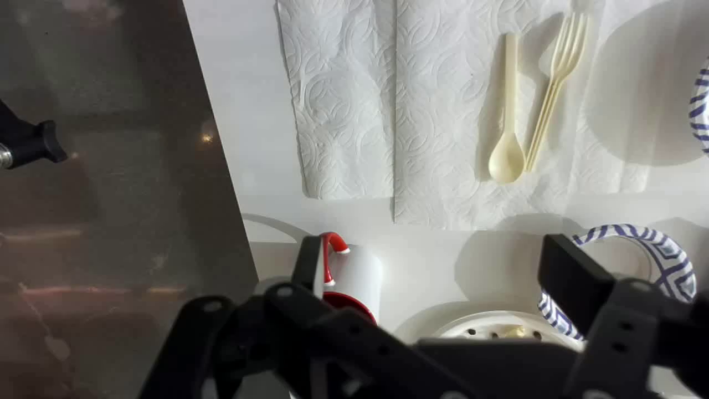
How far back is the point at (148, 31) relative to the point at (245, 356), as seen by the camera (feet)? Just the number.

4.0

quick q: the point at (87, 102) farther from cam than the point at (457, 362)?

Yes.

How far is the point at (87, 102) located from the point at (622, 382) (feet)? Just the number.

5.8

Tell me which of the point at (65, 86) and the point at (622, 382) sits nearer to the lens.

point at (622, 382)

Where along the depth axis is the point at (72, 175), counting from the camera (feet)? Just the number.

5.3

